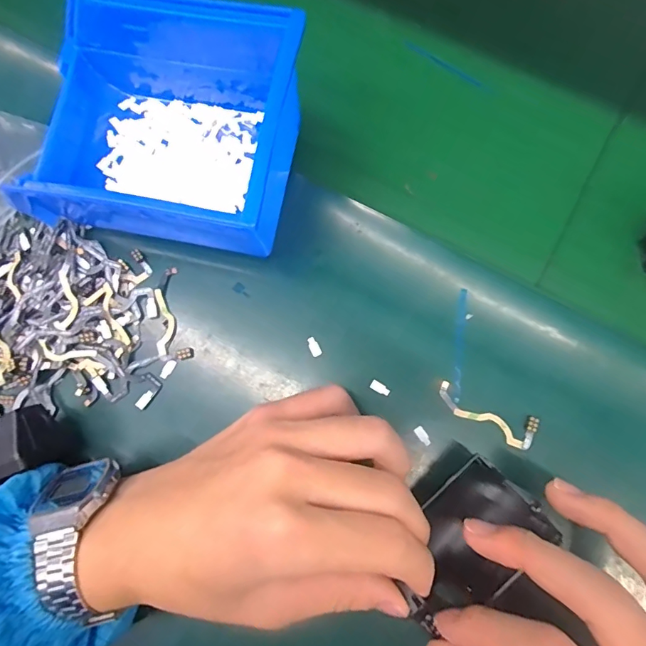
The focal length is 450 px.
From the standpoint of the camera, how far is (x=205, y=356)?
257 mm

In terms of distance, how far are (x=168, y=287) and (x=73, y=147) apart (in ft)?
0.305

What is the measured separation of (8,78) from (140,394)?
24.4cm

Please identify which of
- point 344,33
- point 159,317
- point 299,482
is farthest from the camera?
point 344,33

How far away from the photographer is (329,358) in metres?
0.252

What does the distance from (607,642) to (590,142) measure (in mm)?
264

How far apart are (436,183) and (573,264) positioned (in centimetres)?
9.4

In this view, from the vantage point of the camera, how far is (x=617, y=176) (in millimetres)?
278

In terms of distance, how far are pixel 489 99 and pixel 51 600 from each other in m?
0.355

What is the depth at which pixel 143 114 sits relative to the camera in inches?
10.95

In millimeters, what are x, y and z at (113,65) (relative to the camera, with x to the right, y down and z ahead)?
(-125, -154, 271)

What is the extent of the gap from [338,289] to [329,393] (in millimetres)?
68

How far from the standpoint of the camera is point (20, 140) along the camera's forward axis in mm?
297

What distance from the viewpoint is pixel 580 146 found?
28.2 centimetres

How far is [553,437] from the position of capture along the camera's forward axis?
0.777 feet

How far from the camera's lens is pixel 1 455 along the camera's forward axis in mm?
212

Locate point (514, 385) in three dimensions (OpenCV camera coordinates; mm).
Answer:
(102, 33, 242)

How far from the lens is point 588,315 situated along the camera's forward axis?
0.257 meters

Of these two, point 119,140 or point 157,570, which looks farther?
point 119,140

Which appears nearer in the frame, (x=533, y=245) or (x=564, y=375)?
(x=564, y=375)

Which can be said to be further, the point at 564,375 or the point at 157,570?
the point at 564,375

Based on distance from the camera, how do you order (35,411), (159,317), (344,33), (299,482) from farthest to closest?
(344,33)
(159,317)
(35,411)
(299,482)

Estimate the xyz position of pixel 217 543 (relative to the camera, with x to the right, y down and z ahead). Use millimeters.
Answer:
(-38, 79, 163)
